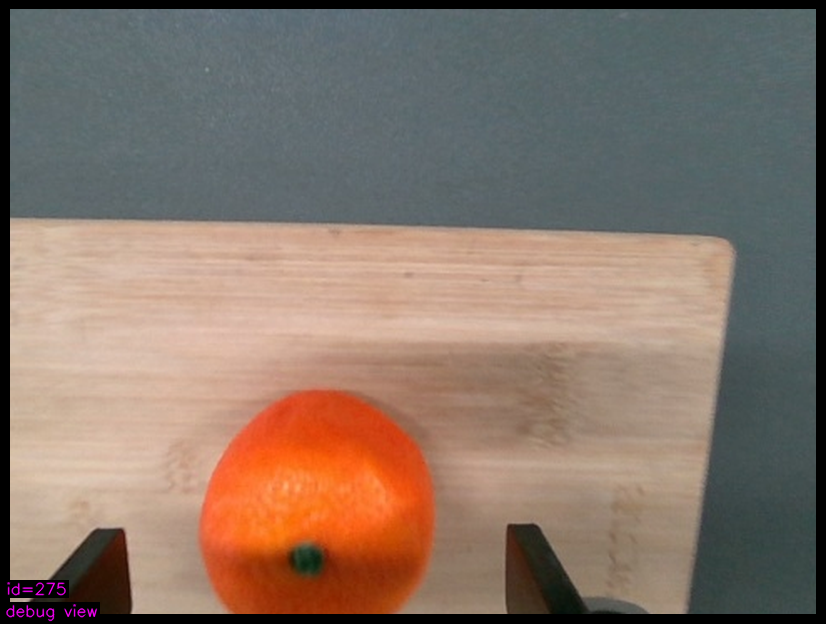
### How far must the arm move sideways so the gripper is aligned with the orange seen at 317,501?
0.001 metres to the left

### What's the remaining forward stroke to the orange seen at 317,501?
0.007 metres

